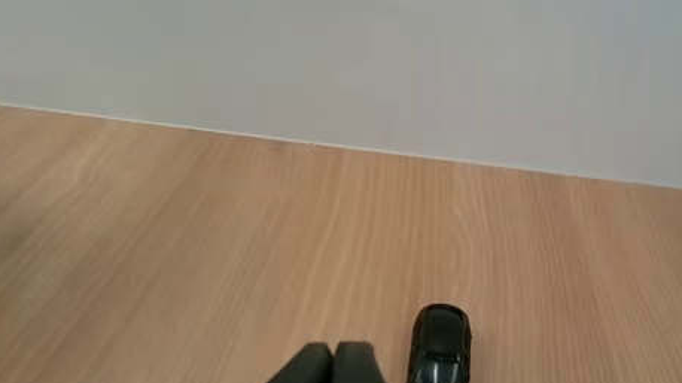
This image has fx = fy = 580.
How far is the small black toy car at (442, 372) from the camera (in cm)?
25.7
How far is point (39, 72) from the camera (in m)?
0.42
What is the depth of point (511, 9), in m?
0.36
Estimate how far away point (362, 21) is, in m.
0.38
